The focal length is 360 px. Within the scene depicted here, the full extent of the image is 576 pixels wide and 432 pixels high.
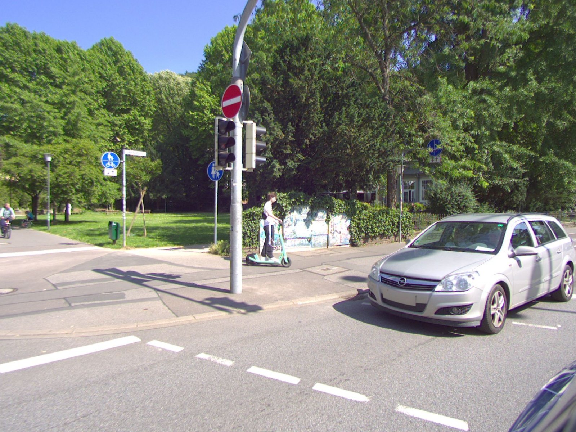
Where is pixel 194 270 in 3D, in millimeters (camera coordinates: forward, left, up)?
(8394, 2214, -1240)

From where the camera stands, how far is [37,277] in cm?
770

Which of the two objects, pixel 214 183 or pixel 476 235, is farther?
pixel 214 183

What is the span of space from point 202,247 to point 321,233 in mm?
4437

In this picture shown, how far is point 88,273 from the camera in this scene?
8.13 metres

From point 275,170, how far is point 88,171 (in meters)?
18.9

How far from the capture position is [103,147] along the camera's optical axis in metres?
63.3

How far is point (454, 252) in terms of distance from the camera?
5266 mm

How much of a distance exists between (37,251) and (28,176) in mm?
12250

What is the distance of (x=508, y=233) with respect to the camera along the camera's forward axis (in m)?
5.36

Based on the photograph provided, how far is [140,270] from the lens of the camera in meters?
8.29

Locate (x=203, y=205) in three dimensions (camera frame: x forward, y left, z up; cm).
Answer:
(7201, 1720, 200)

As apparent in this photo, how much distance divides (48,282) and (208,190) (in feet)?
200

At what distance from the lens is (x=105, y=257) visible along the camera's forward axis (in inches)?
407

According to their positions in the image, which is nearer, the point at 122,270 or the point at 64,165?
the point at 122,270

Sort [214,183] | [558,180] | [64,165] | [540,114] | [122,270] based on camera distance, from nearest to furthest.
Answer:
1. [122,270]
2. [540,114]
3. [558,180]
4. [64,165]
5. [214,183]

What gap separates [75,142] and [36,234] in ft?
26.3

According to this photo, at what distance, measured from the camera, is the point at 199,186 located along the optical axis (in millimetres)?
67520

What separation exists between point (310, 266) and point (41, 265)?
7115 mm

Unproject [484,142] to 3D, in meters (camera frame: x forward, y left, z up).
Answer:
(19.07, -10.11, 3.65)

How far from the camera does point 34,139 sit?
2655cm

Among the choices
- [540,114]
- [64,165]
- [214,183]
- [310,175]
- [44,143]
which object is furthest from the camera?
[214,183]

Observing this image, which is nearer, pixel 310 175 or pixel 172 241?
pixel 310 175
